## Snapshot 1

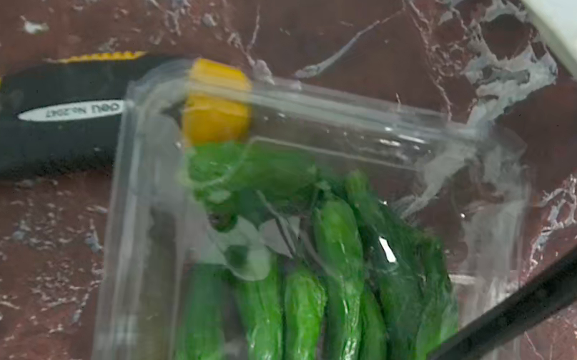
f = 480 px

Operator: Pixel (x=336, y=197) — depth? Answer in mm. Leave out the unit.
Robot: 188
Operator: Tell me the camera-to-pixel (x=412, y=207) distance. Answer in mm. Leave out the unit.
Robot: 215
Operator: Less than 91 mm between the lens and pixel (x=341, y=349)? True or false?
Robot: False
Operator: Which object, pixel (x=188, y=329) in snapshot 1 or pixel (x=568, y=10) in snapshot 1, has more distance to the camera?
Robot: pixel (x=188, y=329) in snapshot 1
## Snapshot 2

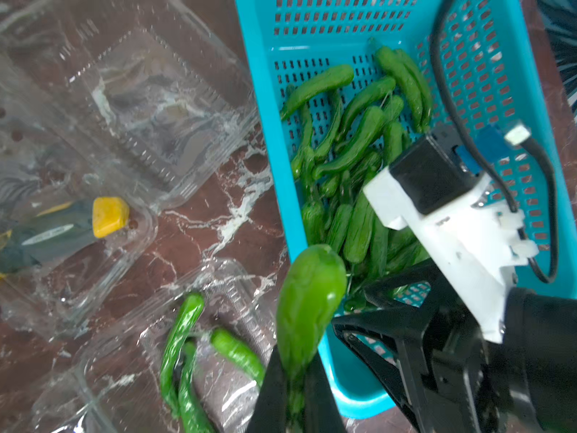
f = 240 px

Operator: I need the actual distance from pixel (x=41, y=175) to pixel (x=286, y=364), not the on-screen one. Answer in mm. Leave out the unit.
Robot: 277
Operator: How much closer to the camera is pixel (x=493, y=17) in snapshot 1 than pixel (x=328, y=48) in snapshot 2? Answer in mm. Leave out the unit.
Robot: 58
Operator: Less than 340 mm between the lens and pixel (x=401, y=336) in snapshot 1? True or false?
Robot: True
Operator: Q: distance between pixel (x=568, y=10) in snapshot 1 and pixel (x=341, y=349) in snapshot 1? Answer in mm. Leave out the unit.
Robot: 122
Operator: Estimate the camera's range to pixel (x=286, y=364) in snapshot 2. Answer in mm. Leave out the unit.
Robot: 79
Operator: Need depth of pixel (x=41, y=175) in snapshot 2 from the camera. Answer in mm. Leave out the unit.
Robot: 224
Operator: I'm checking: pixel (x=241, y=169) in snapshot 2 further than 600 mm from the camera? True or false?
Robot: False
